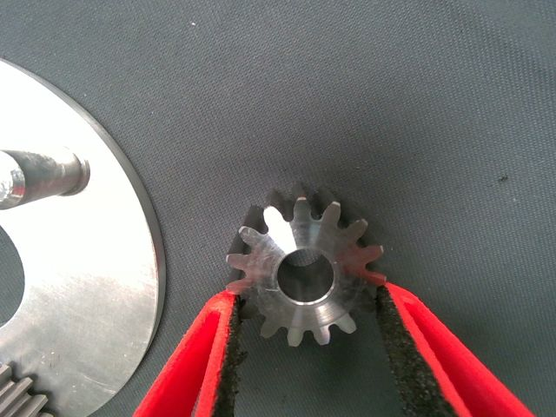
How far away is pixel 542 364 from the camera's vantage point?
12.2cm

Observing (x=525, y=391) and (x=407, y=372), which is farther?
(x=525, y=391)

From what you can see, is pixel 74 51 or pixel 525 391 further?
pixel 525 391

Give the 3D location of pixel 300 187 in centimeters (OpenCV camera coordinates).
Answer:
(0.6, -0.8, 10.1)

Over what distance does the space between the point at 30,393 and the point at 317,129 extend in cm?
13.3

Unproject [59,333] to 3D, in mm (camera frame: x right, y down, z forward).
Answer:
(-74, 40, 111)

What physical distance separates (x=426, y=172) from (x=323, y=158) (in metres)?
0.03

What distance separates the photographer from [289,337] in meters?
0.09

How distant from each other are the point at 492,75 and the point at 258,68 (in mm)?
70

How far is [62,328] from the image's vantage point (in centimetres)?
11.0

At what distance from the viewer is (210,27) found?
9.6cm

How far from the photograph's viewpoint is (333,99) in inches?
3.96

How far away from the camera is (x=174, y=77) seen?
0.325 feet

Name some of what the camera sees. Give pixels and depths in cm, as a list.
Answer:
- disc (78,287): 10.7 cm
- pin (43,174): 8.2 cm

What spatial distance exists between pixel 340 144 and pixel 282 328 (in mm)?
66

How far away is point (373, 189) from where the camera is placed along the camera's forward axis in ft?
0.35

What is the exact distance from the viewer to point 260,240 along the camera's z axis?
0.09 m
